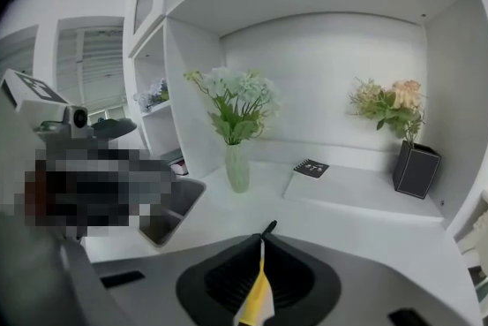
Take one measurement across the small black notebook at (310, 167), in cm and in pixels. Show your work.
Real span ≈ 8.5 cm
Edges: (297, 164), (324, 172)
Span in pixels = √((324 - 297)² + (172 - 164)²) = 28 px
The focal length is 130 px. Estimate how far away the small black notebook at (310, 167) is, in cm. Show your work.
Depth = focal length × real span / span in pixels = 130 × 8.5 / 28 = 39.5 cm
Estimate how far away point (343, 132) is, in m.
0.377
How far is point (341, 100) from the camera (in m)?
0.343
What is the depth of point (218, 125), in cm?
25.0
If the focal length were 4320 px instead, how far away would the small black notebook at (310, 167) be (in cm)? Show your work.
Depth = focal length × real span / span in pixels = 4320 × 8.5 / 28 = 1311.4 cm
